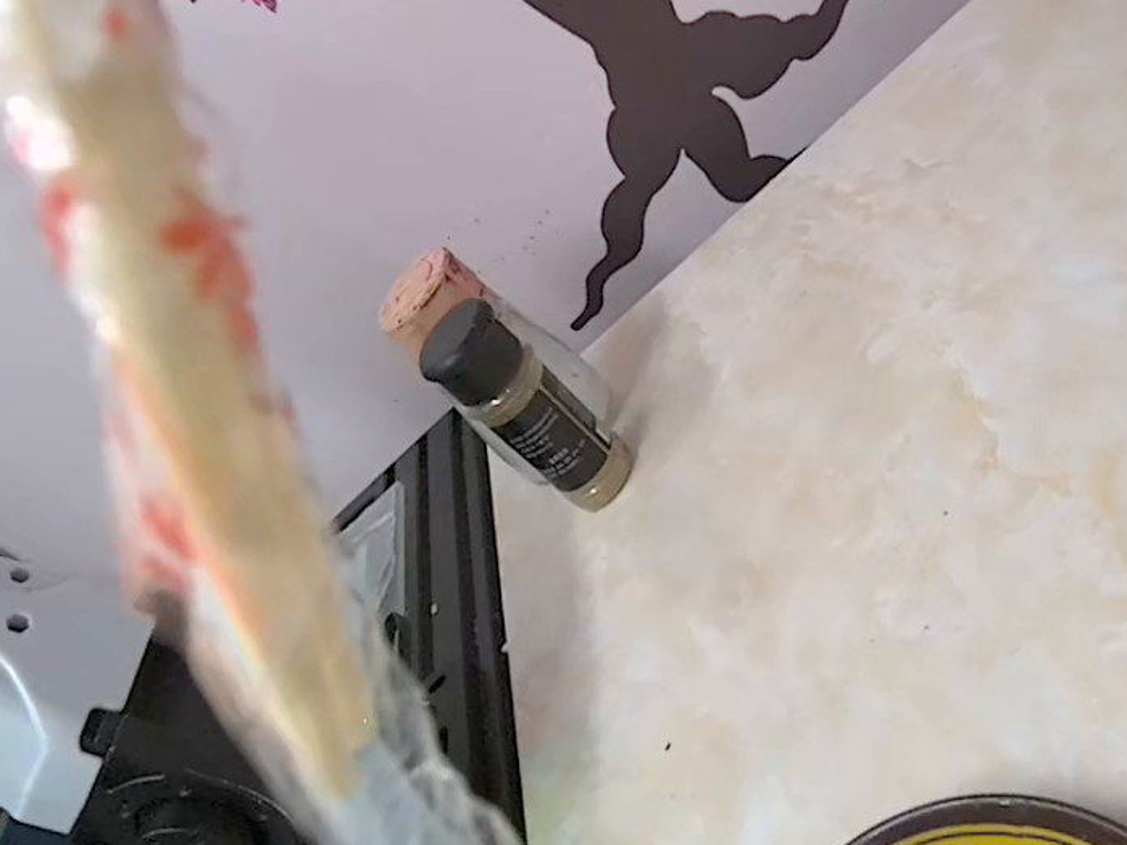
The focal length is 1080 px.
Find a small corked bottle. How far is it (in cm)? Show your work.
Position in the image: (476, 357)
Opposite edges: (438, 321), (615, 497)
Size in pixels = √((615 − 438)² + (497 − 321)²) = 250 px
Actual size ≈ 11.2 cm
Distance = focal length × actual size / size in pixels = 1080 × 11.2 / 250 = 48.4 cm
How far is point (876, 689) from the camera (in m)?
0.351
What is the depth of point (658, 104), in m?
0.614
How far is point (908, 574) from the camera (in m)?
0.368
